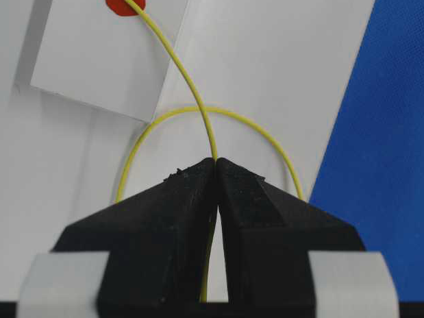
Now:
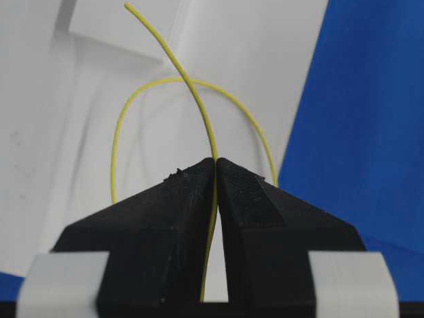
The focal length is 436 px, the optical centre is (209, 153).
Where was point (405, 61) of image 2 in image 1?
out of view
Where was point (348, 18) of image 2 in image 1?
[389, 53]
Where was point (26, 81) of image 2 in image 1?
out of view
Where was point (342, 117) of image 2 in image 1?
[375, 175]
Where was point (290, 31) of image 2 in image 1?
[316, 71]
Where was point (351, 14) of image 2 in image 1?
[393, 49]
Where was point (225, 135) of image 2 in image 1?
hidden
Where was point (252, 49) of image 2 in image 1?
[268, 92]
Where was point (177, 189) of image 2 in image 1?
on the gripper
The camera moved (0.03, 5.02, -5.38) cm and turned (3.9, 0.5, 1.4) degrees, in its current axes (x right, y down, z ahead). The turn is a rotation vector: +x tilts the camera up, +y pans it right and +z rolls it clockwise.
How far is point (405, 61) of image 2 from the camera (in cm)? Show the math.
Same point in image 1: out of view, so can't triangulate
Depth by eye ≈ 29.3 cm
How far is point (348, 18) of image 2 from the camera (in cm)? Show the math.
Same point in image 1: (389, 53)
Lens distortion: small
Without the rotation = (389, 53) rotated by (-3.9, -0.5, -1.4) degrees = (380, 80)
Shift in y = 80 - 18 = 62 px
Pixels from centre = 80 - 153 = -73 px
Depth = (focal length × move down - pixels from centre × move ahead) / shift = (436 × 5.02 - (-73) × (-5.38)) / 62 = (2188.72 - 392.74) / 62 = 1795.98 / 62 = 29.0 cm
